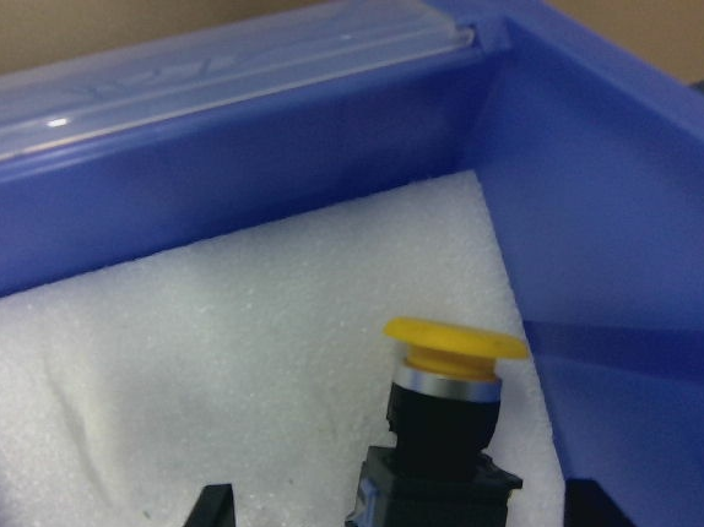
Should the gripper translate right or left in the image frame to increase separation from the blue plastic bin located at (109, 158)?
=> right
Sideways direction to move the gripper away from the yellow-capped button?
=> left
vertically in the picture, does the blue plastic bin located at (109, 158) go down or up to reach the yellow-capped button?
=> down
